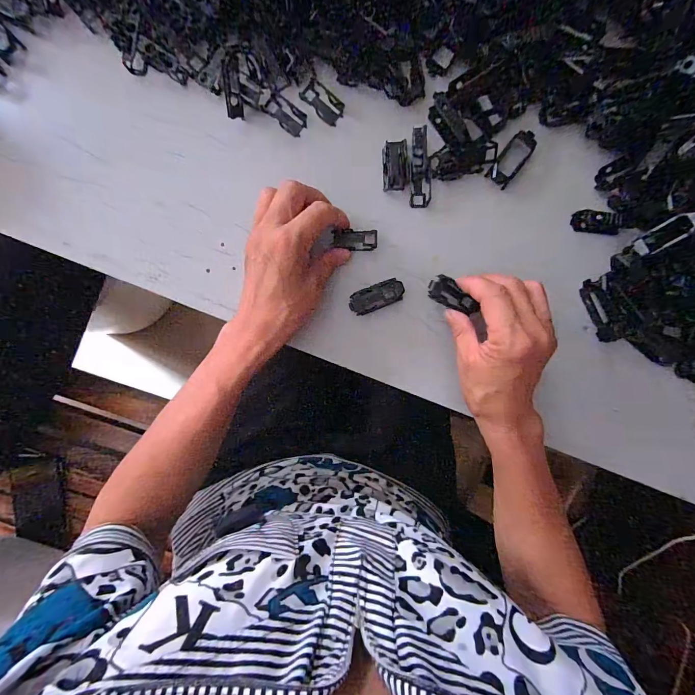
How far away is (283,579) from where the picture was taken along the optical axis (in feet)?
0.701

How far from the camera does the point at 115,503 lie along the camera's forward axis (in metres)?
0.296

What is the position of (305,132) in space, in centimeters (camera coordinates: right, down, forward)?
(-3.8, -19.5, 32.5)

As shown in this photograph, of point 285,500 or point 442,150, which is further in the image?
point 285,500

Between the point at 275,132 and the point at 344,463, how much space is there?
35.2cm

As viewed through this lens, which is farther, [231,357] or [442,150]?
[442,150]

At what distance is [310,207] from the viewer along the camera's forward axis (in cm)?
27.7

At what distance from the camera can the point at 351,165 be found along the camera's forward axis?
32.5 cm

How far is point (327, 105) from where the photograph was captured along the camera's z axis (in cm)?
32.2

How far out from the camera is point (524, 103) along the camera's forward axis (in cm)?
31.8

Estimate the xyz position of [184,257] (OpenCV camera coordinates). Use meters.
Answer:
(-0.151, -0.083, 0.331)

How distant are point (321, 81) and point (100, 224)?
0.236 m

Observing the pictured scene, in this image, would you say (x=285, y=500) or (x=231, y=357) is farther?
(x=285, y=500)

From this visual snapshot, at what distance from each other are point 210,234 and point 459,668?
0.361 m

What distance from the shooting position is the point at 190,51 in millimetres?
308

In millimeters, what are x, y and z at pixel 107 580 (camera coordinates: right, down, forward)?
(-158, 153, 236)

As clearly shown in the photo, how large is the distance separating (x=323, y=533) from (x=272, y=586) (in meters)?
0.053

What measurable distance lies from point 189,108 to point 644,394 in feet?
1.656

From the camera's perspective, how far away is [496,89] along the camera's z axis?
315mm

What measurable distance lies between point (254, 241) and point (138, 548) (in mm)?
248

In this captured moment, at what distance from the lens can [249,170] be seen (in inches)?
12.83
